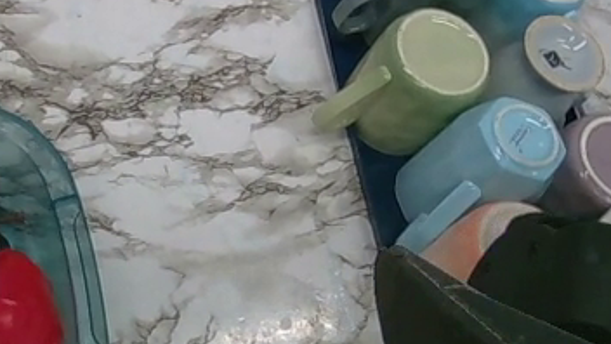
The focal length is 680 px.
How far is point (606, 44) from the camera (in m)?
0.646
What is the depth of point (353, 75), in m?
0.538
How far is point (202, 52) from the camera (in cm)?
55.6
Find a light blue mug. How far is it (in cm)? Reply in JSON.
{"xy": [502, 152], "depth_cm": 43.6}
